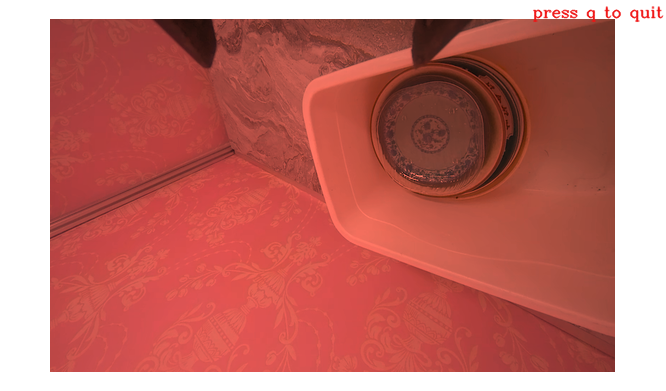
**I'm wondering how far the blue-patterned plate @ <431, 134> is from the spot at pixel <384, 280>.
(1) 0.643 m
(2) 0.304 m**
(2) 0.304 m

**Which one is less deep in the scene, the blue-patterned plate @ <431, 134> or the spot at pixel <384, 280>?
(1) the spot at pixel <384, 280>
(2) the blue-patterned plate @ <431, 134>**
(2) the blue-patterned plate @ <431, 134>

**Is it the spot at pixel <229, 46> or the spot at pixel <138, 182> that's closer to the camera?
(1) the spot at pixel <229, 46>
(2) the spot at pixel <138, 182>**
(1) the spot at pixel <229, 46>

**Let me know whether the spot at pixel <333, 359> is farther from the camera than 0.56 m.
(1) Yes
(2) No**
(2) No

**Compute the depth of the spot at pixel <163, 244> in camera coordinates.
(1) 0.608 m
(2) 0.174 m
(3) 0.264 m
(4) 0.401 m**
(1) 0.608 m

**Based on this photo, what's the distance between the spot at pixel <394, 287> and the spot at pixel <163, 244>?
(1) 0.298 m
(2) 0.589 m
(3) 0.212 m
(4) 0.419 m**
(2) 0.589 m

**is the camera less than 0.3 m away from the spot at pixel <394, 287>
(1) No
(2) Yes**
(1) No

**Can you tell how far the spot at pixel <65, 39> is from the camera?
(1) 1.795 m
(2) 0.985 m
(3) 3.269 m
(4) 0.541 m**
(4) 0.541 m

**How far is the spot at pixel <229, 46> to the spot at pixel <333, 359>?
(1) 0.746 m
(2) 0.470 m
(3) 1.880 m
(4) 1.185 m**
(1) 0.746 m

